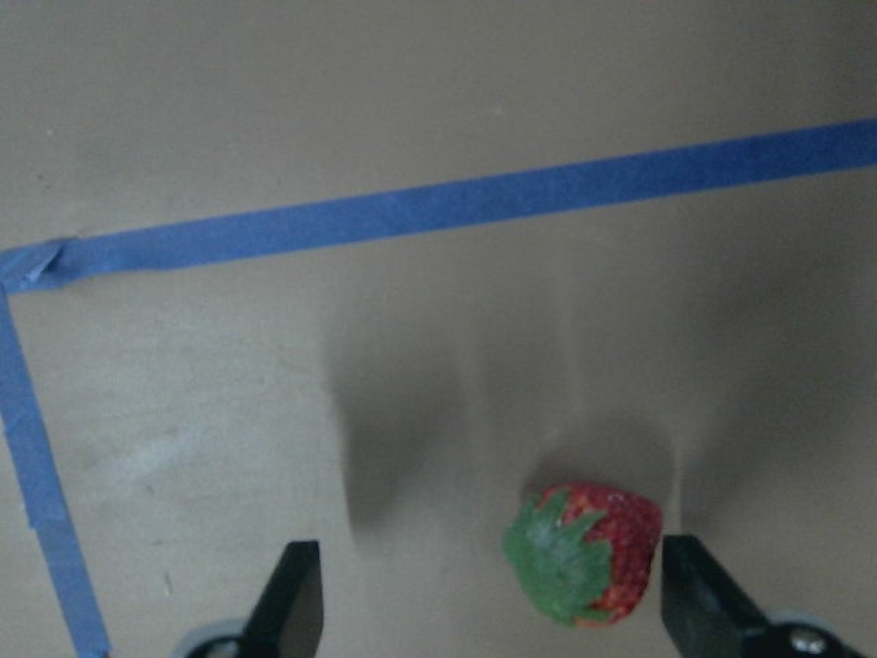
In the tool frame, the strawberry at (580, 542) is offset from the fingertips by 18mm to the right, 16mm up and 25mm back.
